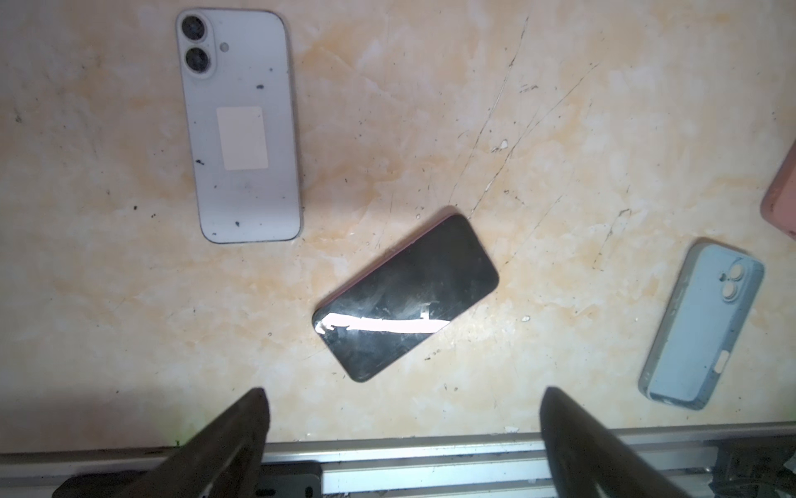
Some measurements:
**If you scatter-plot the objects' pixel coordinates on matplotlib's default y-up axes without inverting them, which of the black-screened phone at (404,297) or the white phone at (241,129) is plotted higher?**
the black-screened phone

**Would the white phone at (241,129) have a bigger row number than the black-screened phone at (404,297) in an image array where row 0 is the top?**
no

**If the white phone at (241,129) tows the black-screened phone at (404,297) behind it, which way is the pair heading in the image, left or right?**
left

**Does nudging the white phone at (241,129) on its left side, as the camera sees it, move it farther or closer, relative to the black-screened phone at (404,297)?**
closer

